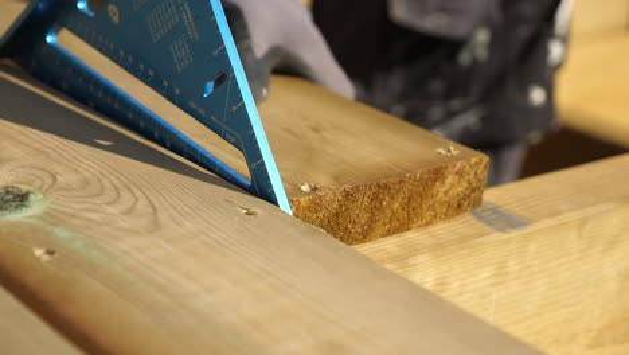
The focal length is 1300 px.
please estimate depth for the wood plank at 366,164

86.3cm

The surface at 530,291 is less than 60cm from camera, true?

No

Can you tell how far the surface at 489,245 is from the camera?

84.0cm

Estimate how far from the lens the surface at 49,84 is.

95.2cm

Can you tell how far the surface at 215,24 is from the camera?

78.8cm

